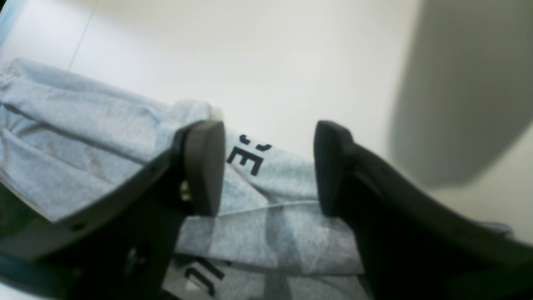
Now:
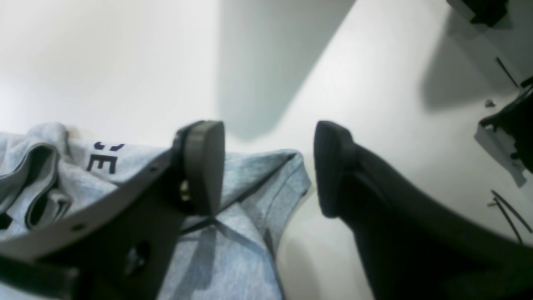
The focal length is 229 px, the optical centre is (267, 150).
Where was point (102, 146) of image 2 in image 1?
[248, 141]
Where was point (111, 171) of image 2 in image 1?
[253, 173]
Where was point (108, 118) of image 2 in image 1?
[255, 110]
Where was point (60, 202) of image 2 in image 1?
hidden
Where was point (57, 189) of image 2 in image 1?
hidden
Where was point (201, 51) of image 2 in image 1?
[383, 57]
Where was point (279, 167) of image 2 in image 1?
hidden
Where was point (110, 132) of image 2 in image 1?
[255, 126]
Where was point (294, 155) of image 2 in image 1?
[505, 232]
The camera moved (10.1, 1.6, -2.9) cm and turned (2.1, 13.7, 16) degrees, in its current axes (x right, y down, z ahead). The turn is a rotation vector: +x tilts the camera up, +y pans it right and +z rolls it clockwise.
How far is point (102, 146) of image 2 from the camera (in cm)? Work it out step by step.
In image 1: (248, 141)
Lens distortion: small
With the camera's turn undone = (248, 141) rotated by (-2.1, -13.7, -16) degrees = (191, 163)
Disparity in x = 191 - 102 = 89 px
Pixels from centre = 191 - 267 = -76 px
Depth = (focal length * move right - pixels from centre * move ahead) / disparity = (229 * 10.1 - (-76) * (-2.9)) / 89 = (2312.9 - 220.4) / 89 = 2092.5 / 89 = 23.5 cm
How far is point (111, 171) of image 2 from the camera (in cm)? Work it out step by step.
In image 1: (253, 173)
Lens distortion: small
With the camera's turn undone = (253, 173) rotated by (-2.1, -13.7, -16) degrees = (205, 194)
Disparity in x = 205 - 111 = 94 px
Pixels from centre = 205 - 267 = -62 px
Depth = (focal length * move right - pixels from centre * move ahead) / disparity = (229 * 10.1 - (-62) * (-2.9)) / 94 = (2312.9 - 179.8) / 94 = 2133.1 / 94 = 22.7 cm
